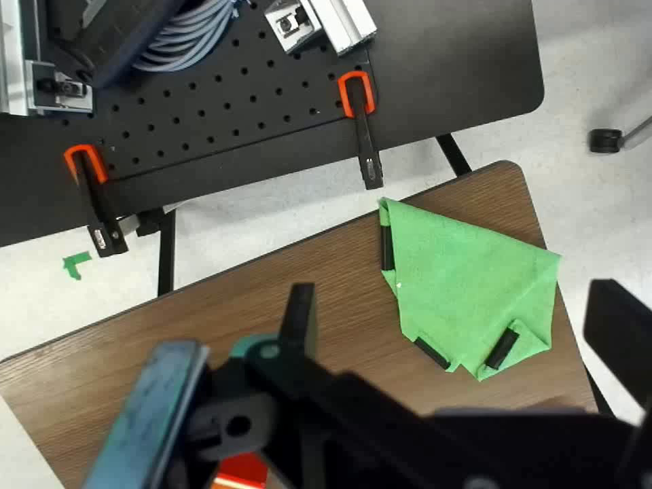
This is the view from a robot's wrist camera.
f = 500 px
How far does the camera sit from the spot at pixel <172, 115>? Give it in cm.
51.8 cm
Depth reading at the spot at pixel <64, 199>? Give it in cm.
55.8 cm
the depth at the spot at pixel <437, 257>? Give it in cm.
50.6 cm
what is distance of the spot at pixel <403, 166> to the camera
Give it in cm.
125.1 cm
